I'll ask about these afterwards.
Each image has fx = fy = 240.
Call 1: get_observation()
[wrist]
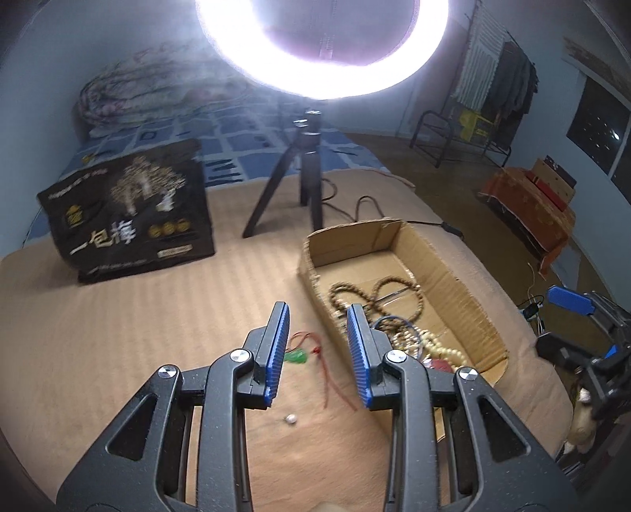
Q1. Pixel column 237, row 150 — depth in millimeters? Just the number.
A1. 584

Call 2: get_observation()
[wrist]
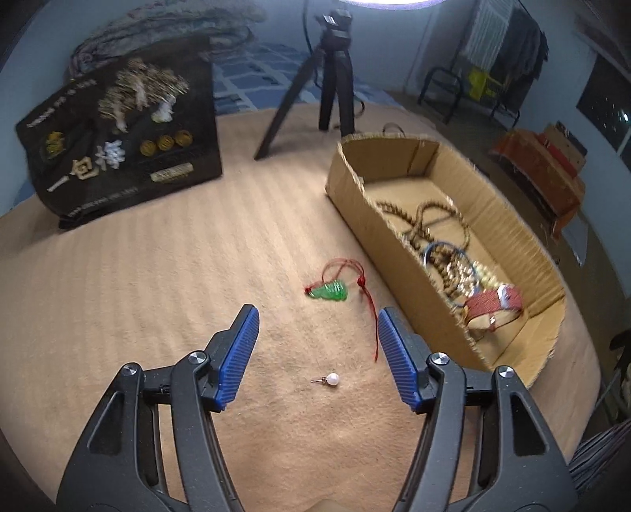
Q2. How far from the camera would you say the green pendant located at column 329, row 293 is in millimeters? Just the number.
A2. 195

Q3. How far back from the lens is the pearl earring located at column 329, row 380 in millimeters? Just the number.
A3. 151

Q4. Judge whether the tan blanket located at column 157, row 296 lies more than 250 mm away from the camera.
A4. No

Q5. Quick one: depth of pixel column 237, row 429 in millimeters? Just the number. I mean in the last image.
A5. 123

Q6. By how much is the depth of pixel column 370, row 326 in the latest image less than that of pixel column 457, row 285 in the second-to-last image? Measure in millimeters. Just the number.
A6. 99

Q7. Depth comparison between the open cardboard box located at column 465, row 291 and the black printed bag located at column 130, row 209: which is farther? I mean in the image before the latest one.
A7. open cardboard box

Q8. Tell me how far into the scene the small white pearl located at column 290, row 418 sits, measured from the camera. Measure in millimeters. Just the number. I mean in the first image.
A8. 195

